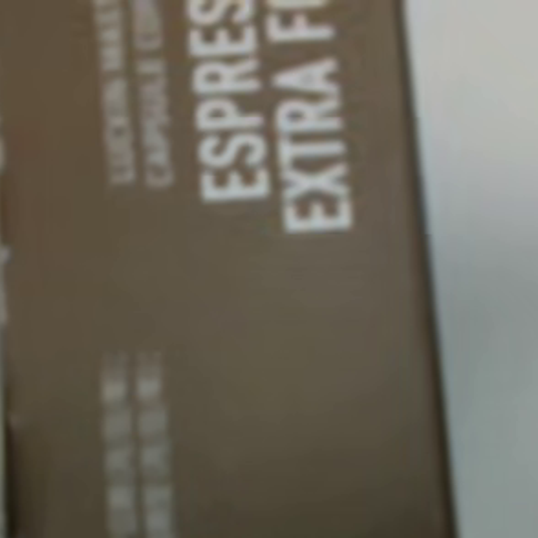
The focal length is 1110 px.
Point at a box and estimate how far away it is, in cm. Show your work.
Pixel: (231, 494)
Endpoints: (12, 453), (441, 424)
Size in the image = √((441 − 12)² + (453 − 424)²) = 430 px
Physical size ≈ 3.1 cm
Depth = focal length × physical size ÷ size in the image = 1110 × 3.1 ÷ 430 = 8.0 cm
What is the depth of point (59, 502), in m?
0.079
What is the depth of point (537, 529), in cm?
14.0
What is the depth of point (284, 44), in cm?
8.2
